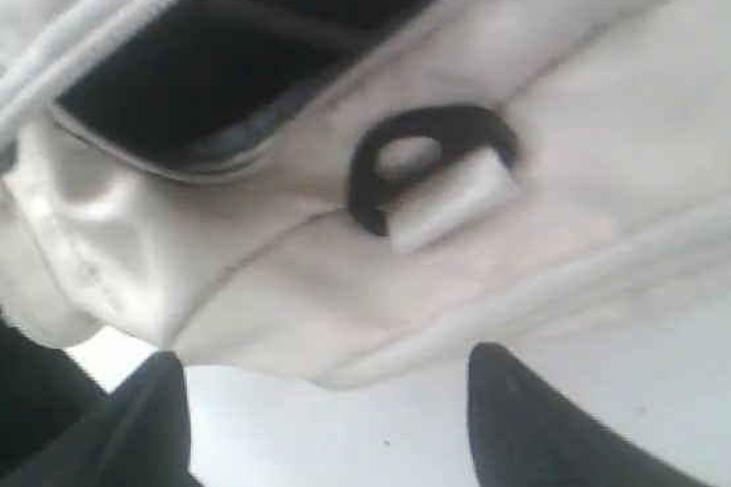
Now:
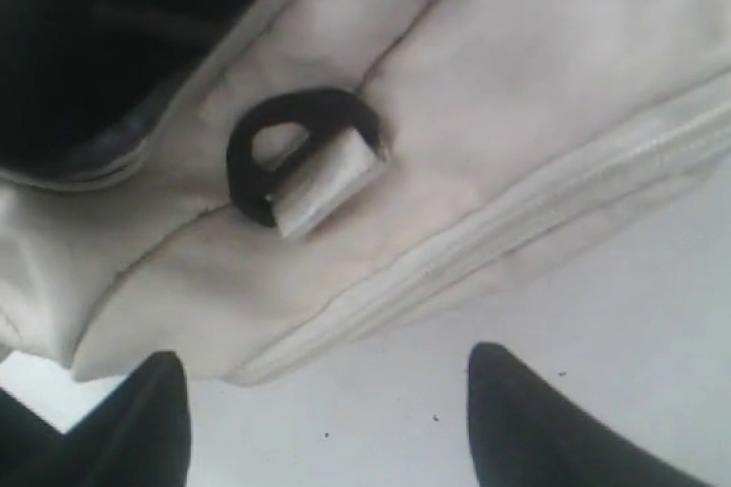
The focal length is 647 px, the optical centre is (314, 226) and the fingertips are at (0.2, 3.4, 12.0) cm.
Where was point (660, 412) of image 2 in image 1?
out of view
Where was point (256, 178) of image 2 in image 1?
[376, 187]
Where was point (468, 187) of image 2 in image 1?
[603, 219]
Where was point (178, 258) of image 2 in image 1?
[287, 258]
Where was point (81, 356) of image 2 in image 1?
[182, 343]
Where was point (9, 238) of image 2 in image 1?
[130, 223]
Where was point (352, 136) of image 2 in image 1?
[487, 155]
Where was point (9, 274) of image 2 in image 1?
[124, 257]
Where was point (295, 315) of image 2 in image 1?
[397, 326]
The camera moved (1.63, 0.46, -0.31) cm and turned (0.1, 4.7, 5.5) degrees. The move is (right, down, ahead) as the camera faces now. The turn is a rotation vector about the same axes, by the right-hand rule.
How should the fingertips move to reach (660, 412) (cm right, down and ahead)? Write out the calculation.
In image 1: out of view, so can't triangulate
Estimated depth ≈ 27.0 cm
Right of the camera ≈ 14.3 cm
Down from the camera ≈ 7.7 cm
Offset = (right, down, depth) - fingertips = (14.3, 7.7, 27.0) - (0.2, 3.4, 12.0) = (14.1, 4.3, 15.0) cm
If I closed now, would that point be between the fingertips? no
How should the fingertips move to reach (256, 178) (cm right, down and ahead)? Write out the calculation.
In image 1: (376, 187)
Lens distortion: small
With the camera's turn undone = (376, 187) rotated by (-0.1, -4.7, -5.5) degrees = (319, 185)
Shift in x = 319 - 256 = 63 px
Pixels from centre = 319 - 314 = 5 px
Depth = (focal length * move right - pixels from centre * move ahead) / shift = (647 * 1.63 - 5 * (-0.31)) / 63 = (1054.61 - (-1.55)) / 63 = 1056.16 / 63 = 16.8 cm
Right of the camera = (x - centre x) * depth / focal length = (256 - 314) * 16.8 / 647 = -1.5 cm
Down from the camera = (y - centre y) * depth / focal length = (178 - 226) * 16.8 / 647 = -1.2 cm
Offset = (right, down, depth) - fingertips = (-1.5, -1.2, 16.8) - (0.2, 3.4, 12.0) = (-1.7, -4.6, 4.8) cm
If I closed now, would that point be between the fingertips? no
